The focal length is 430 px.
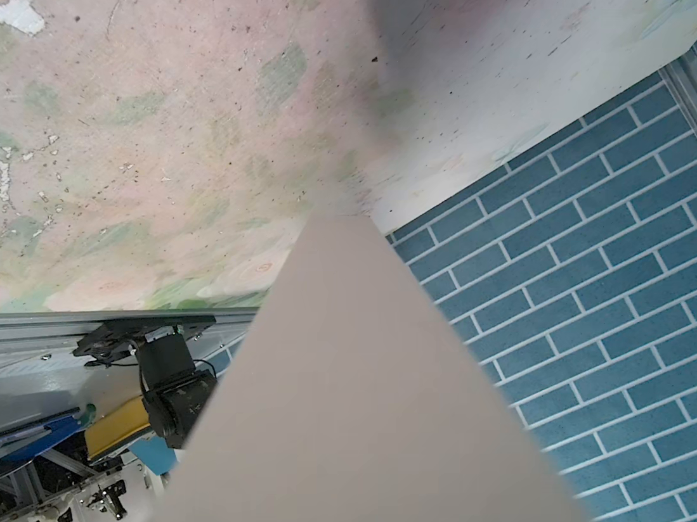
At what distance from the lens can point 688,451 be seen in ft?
2.072

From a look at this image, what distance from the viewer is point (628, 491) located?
64.5 cm

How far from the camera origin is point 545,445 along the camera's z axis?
2.242ft

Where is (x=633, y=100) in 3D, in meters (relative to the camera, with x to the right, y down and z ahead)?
(0.444, -0.227, 0.711)

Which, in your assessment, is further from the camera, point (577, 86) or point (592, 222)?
point (592, 222)

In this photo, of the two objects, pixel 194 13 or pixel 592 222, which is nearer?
pixel 194 13

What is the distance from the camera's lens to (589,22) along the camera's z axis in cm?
39.9

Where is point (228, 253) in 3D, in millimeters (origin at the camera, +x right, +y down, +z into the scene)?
(-128, -4, 455)

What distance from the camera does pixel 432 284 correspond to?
2.505 feet

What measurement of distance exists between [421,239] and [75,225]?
0.583 meters

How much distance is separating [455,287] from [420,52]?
495 millimetres

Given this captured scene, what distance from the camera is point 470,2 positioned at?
29.2 cm

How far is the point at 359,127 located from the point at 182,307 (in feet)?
1.048

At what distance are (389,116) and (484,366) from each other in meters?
0.496

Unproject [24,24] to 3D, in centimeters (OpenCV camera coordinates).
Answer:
(-11.9, -8.0, 16.7)

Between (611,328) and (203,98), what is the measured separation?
2.250 ft

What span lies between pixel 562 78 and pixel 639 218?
32.9 centimetres

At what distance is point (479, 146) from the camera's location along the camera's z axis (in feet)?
1.832

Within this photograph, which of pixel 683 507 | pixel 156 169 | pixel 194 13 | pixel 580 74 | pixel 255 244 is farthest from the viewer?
pixel 683 507

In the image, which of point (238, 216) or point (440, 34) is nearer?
point (440, 34)

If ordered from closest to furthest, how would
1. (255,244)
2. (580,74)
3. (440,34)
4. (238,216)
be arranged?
1. (440,34)
2. (238,216)
3. (255,244)
4. (580,74)

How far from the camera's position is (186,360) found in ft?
1.769

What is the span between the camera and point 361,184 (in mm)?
467
